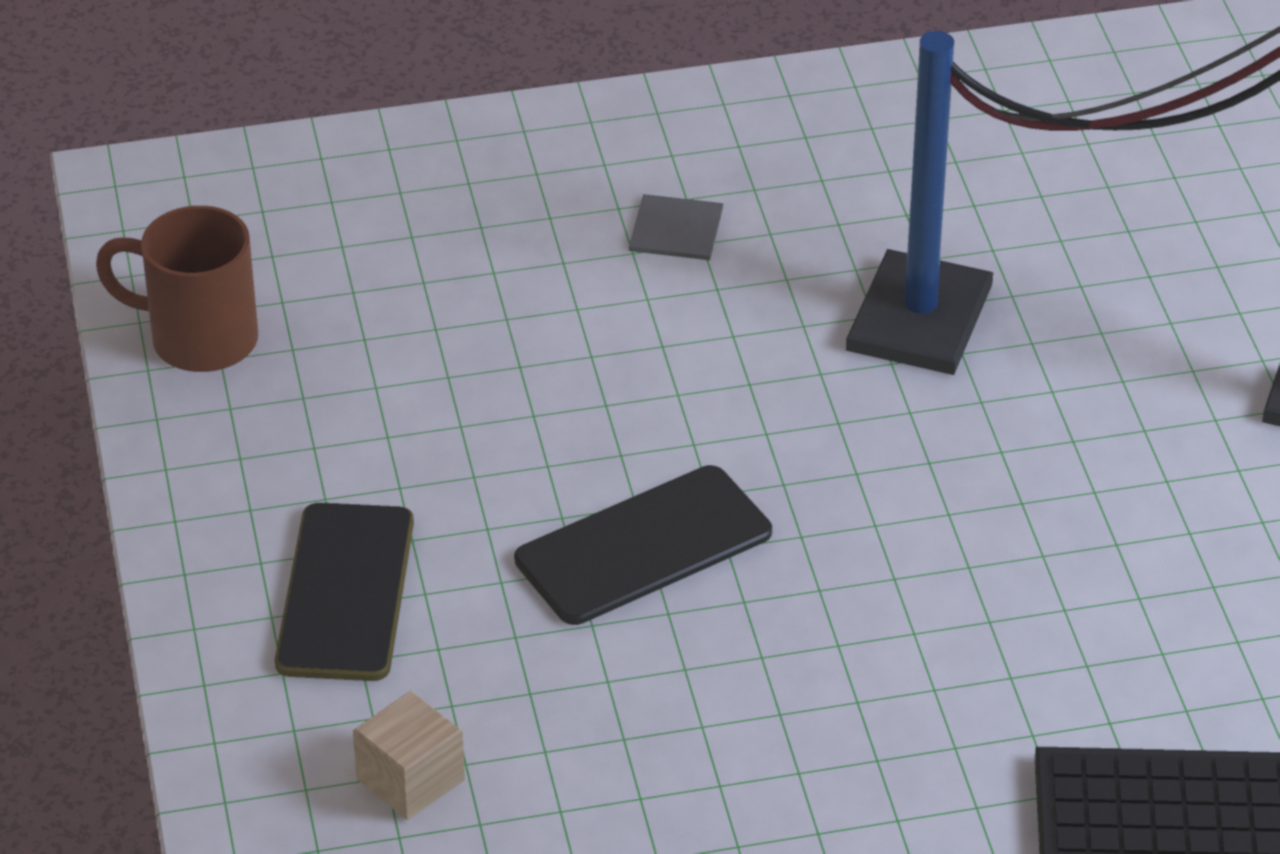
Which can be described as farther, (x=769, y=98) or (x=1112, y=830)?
(x=769, y=98)

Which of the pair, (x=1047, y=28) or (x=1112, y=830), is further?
(x=1047, y=28)

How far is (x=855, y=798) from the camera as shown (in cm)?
232.0

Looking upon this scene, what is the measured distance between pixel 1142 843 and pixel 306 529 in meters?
0.563

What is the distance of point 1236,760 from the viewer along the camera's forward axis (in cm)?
231.8

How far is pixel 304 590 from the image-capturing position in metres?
2.432

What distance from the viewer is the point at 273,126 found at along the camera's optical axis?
2772mm

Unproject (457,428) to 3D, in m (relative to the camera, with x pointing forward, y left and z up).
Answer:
(2.549, 0.118, -0.001)

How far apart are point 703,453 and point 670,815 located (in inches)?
12.04

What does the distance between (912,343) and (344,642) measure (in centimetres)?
44.3

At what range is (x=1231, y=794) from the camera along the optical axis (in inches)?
90.52

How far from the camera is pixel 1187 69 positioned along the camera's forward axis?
2817 mm

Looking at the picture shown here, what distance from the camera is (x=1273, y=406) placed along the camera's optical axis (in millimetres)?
2541

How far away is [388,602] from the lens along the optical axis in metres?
2.425

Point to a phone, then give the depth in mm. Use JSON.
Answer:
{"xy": [345, 592], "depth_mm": 2431}

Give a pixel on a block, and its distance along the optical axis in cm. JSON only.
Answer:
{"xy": [409, 755], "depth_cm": 228.4}

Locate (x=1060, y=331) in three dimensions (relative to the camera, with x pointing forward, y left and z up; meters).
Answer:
(2.615, -0.278, 0.063)

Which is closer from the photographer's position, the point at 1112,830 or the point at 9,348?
the point at 1112,830

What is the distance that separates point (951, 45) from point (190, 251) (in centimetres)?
52.4
